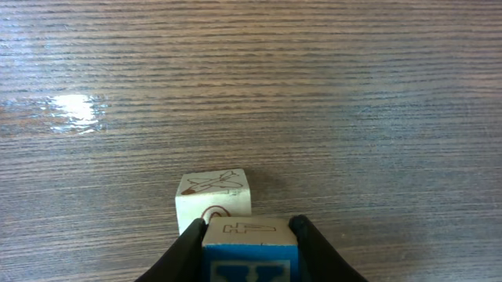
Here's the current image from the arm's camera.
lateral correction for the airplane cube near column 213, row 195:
Left
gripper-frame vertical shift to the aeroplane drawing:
6mm up
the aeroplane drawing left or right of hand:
Left
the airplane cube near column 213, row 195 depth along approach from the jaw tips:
11mm
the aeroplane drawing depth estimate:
113mm
